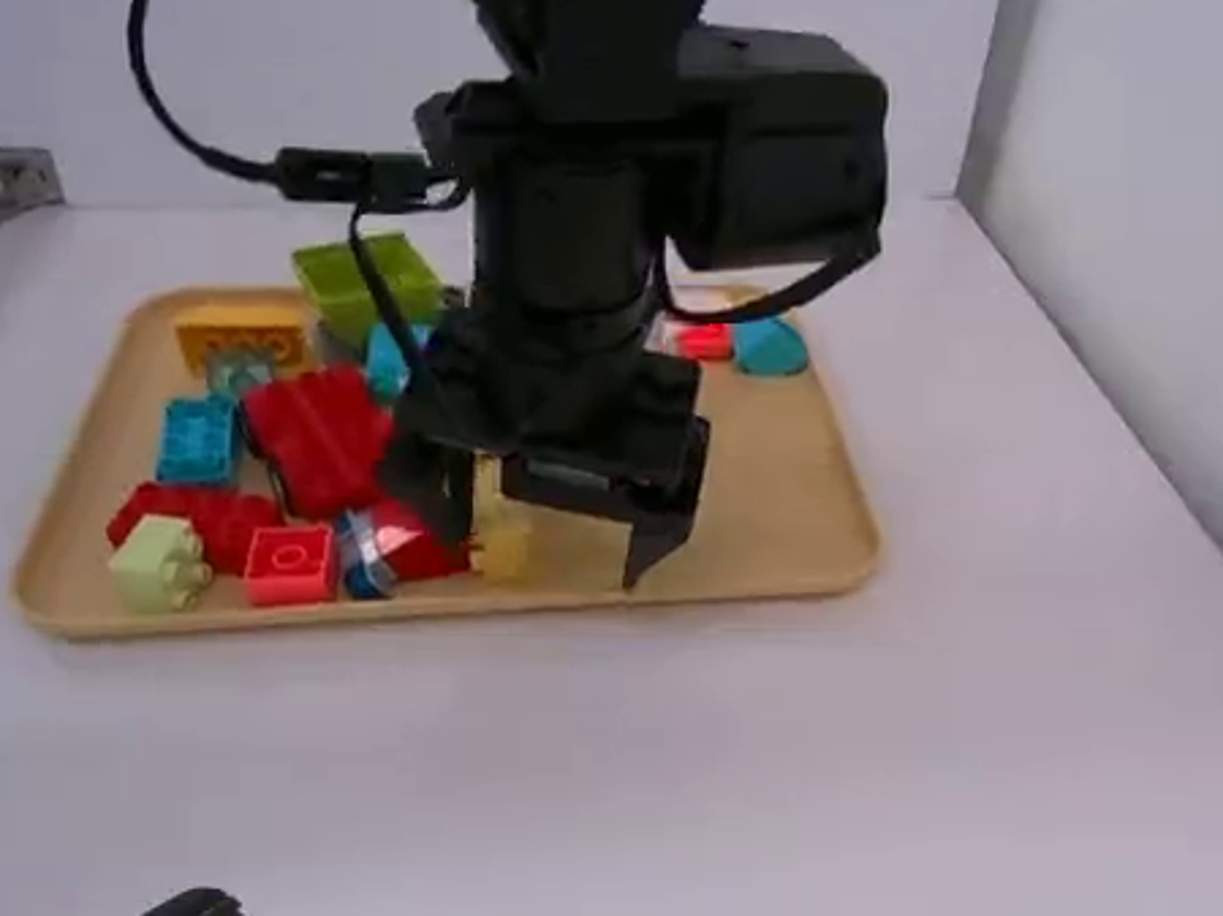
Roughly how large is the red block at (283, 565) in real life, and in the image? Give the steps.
True size ≈ 3.7 cm
Opposite edges: (248, 565), (335, 565)
Size in the image = 335 - 248 = 87 px
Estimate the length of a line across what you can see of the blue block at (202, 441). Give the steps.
True size ≈ 3.5 cm
Opposite edges: (161, 441), (237, 441)
Size in the image = 237 - 161 = 76 px
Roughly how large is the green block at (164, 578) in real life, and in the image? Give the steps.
True size ≈ 4.1 cm
Opposite edges: (141, 520), (177, 611)
Size in the image = √((177 - 141)² + (611 - 520)²) = 98 px
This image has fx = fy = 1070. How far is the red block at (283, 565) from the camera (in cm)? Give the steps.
Distance = focal length × true size / size in the image = 1070 × 3.7 / 87 = 45.5 cm
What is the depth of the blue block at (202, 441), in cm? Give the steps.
Distance = focal length × true size / size in the image = 1070 × 3.5 / 76 = 49.3 cm
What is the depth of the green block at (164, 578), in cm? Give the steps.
Distance = focal length × true size / size in the image = 1070 × 4.1 / 98 = 44.8 cm
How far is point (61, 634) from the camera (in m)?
0.43
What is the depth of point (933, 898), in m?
0.39
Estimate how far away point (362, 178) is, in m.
0.35
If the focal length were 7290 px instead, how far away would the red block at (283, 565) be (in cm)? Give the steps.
Distance = focal length × true size / size in the image = 7290 × 3.7 / 87 = 310.0 cm
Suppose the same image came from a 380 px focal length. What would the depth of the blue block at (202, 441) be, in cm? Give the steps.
Distance = focal length × true size / size in the image = 380 × 3.5 / 76 = 17.5 cm
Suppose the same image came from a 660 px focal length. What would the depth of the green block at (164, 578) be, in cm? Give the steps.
Distance = focal length × true size / size in the image = 660 × 4.1 / 98 = 27.6 cm
